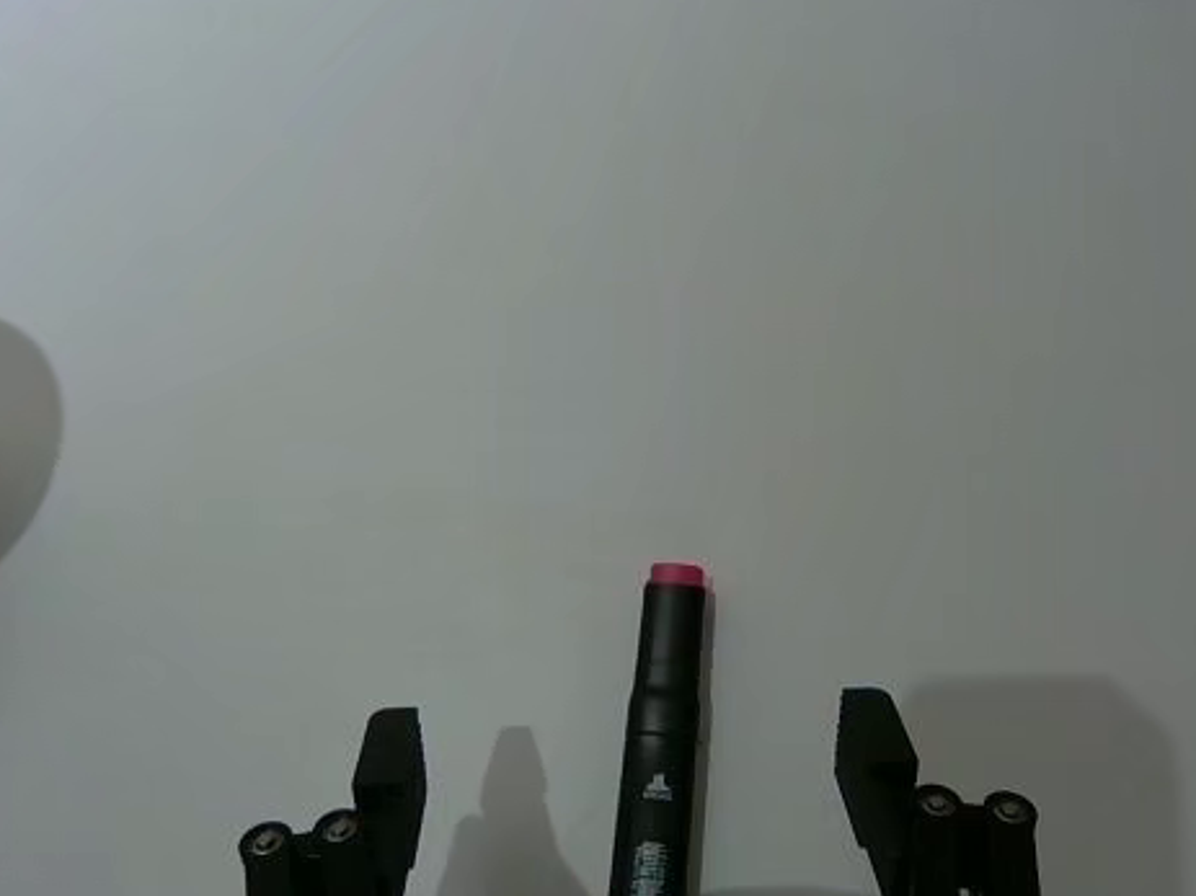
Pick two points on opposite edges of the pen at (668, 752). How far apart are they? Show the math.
Actual size ≈ 1.5 cm
Edges: (625, 748), (700, 756)
Size in the image = √((700 - 625)² + (756 - 748)²) = 75 px
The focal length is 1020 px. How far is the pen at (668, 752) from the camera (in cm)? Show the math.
Depth = focal length × actual size / size in the image = 1020 × 1.5 / 75 = 20.4 cm
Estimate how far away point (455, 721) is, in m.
0.232
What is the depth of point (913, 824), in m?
0.143
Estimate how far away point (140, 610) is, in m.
0.250
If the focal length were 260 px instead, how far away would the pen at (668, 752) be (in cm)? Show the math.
Depth = focal length × actual size / size in the image = 260 × 1.5 / 75 = 5.2 cm
